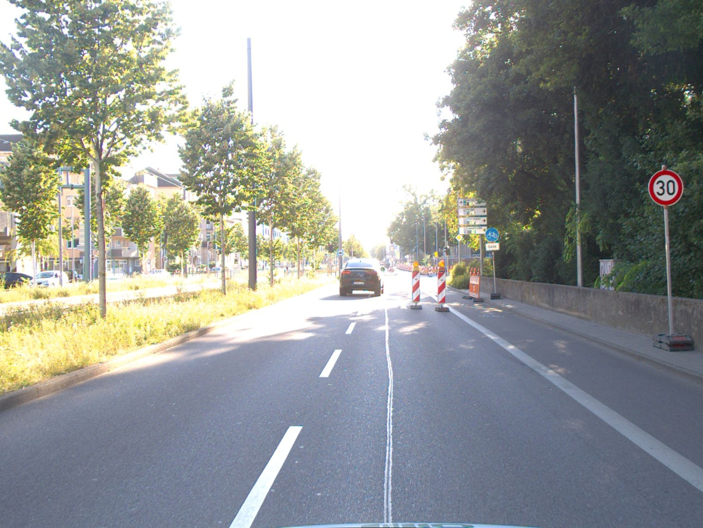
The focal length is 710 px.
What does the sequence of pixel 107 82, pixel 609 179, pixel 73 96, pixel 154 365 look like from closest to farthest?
pixel 154 365, pixel 107 82, pixel 73 96, pixel 609 179

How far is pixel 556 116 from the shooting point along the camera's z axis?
2367cm

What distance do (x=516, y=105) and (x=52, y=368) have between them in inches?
746

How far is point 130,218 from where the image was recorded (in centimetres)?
5306

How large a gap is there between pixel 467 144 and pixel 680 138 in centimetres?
1301

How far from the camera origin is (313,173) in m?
43.2

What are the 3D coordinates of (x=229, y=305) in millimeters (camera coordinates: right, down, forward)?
(-3471, 1125, 20411)

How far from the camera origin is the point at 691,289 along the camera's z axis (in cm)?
1460

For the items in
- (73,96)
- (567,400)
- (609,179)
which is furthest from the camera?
(609,179)

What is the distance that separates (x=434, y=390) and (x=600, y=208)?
10203mm

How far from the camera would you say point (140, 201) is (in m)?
53.6

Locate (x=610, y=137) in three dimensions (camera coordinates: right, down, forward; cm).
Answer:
(638, -297, 1720)

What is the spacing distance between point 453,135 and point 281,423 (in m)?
22.8

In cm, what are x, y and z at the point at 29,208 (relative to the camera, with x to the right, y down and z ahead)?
(-1488, -245, 3345)

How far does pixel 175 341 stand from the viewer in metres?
13.2

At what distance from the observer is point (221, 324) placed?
54.9 ft

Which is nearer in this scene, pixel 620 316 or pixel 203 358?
pixel 203 358

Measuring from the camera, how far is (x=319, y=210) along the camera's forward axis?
5259 cm

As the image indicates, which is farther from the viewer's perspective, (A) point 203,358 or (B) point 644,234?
(B) point 644,234

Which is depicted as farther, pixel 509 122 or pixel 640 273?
pixel 509 122

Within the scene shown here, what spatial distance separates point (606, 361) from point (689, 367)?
4.84 feet

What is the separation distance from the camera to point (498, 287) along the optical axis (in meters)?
32.4

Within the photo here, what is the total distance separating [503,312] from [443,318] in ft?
12.4
